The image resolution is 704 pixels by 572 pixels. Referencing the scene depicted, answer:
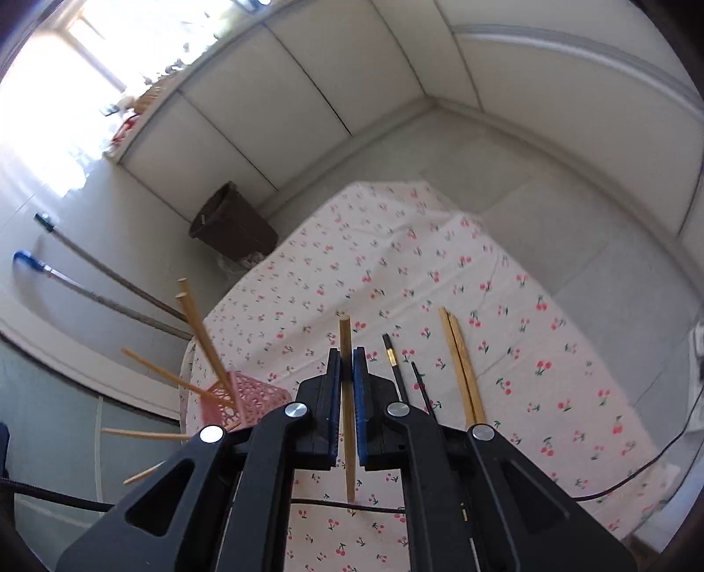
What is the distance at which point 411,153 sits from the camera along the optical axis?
91.4 centimetres

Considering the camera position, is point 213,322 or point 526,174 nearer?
point 213,322

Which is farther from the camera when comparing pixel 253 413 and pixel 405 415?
pixel 253 413

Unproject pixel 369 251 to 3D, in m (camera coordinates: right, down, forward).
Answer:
(0.031, -0.055, 0.380)

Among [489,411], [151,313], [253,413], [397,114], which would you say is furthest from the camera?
[397,114]

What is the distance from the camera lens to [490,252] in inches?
11.39

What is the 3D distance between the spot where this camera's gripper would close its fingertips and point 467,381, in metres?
0.162

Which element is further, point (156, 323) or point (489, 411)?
point (156, 323)

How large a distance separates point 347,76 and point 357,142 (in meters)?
0.311

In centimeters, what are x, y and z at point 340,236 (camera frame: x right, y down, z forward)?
(-1.0, -8.8, 43.2)

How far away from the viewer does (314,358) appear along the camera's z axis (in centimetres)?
35.0

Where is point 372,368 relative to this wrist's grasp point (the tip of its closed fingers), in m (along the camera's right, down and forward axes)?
(0.027, 0.051, 0.171)

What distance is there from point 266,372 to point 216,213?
0.666 meters

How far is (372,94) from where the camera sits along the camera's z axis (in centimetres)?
91.2

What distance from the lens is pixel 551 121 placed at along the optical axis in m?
0.441

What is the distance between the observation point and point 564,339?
19.7 centimetres

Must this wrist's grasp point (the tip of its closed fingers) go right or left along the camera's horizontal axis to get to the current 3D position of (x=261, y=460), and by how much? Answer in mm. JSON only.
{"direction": "left", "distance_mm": 23}

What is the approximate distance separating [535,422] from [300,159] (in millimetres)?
1168

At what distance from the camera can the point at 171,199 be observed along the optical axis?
96.4 cm

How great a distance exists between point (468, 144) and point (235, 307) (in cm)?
88.5

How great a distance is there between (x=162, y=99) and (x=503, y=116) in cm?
120.7

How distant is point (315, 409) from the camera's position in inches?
3.28

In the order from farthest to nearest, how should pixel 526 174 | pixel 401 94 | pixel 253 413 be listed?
pixel 401 94, pixel 526 174, pixel 253 413

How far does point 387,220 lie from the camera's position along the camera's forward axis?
1.289ft

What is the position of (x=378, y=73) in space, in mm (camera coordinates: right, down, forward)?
(127, -889, 838)

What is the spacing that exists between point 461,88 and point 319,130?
591 mm

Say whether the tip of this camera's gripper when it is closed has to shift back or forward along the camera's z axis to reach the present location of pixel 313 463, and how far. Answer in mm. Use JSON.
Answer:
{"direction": "back", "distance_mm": 63}
